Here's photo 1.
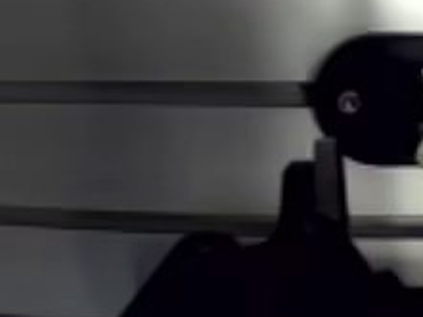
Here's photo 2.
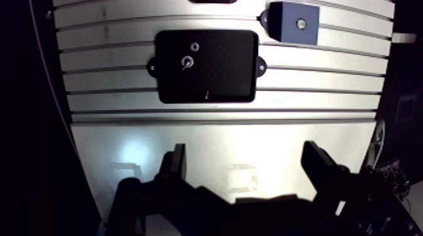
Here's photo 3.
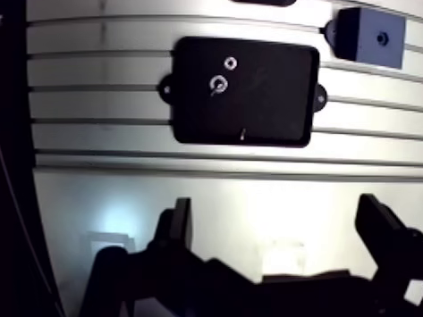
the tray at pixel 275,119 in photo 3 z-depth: 49.2 cm
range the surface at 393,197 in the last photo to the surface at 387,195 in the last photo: 1.4 cm
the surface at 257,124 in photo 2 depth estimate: 53.4 cm
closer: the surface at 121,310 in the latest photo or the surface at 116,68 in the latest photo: the surface at 121,310 in the latest photo
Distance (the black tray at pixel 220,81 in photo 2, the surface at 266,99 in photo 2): 11.2 cm
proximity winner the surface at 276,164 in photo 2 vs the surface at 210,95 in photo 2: the surface at 210,95 in photo 2
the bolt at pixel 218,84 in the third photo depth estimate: 46.9 cm
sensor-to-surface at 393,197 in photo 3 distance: 54.0 cm
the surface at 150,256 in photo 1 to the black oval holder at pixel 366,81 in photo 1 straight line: 10.7 cm
